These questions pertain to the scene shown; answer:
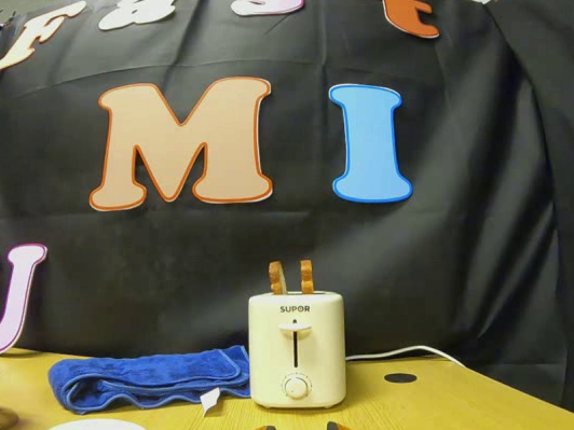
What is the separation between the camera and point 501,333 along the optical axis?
70.4 cm

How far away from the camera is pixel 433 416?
36.8cm

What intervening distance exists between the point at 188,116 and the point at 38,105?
1.719 ft

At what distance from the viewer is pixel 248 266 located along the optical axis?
2.523 ft

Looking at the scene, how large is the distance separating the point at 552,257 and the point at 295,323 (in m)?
0.703

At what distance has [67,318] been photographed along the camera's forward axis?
28.74 inches

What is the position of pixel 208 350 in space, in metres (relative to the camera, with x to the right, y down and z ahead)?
(-0.188, 0.353, 0.736)

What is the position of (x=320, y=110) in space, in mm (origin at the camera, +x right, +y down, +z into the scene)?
(80, -298, 826)

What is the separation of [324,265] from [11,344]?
2.722 ft

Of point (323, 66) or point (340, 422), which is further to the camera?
point (323, 66)

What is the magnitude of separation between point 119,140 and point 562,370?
1.238 meters

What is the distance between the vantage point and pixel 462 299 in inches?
29.26

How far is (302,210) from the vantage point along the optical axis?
78.2cm

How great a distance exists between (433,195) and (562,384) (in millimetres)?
628

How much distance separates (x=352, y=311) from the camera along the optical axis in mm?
741

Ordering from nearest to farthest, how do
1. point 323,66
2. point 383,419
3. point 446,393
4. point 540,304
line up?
1. point 383,419
2. point 446,393
3. point 540,304
4. point 323,66

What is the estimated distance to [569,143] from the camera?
2.202ft

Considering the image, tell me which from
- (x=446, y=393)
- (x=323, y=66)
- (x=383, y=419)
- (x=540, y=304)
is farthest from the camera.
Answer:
(x=323, y=66)

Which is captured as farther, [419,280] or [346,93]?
[346,93]

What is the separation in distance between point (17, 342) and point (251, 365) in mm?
763

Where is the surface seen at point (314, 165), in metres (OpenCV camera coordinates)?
(0.063, -0.133, 0.802)

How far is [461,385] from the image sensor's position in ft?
1.614

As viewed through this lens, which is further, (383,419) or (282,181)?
(282,181)
